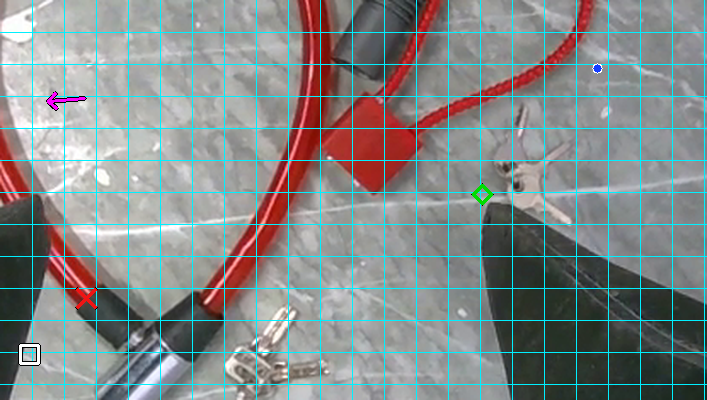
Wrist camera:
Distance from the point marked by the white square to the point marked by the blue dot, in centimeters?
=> 28.7
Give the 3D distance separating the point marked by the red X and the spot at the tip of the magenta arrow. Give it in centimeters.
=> 9.2
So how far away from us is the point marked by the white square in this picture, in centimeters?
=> 33.6
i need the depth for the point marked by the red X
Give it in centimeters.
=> 31.7
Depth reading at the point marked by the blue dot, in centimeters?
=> 33.1
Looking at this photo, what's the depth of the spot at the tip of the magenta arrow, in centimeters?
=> 32.8
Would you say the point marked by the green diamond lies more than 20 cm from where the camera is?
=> Yes
